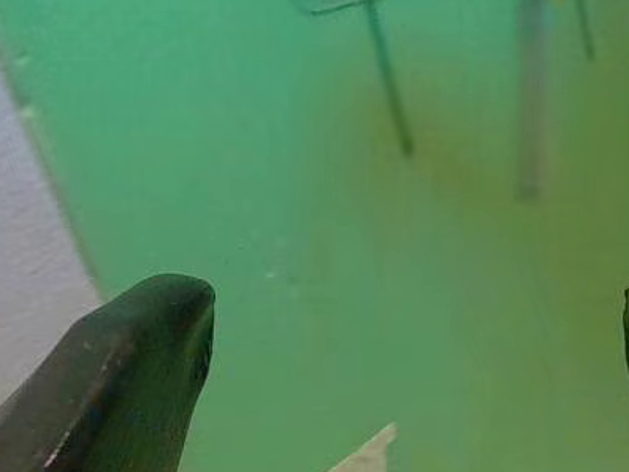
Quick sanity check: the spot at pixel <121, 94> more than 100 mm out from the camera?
Yes.

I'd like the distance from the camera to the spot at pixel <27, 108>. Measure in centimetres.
Approx. 14.1 cm.

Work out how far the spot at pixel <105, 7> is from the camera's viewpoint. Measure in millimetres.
Approx. 145 mm.

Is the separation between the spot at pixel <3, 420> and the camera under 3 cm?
No.

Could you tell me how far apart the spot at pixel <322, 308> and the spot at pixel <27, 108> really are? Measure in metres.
Approx. 0.091 m.

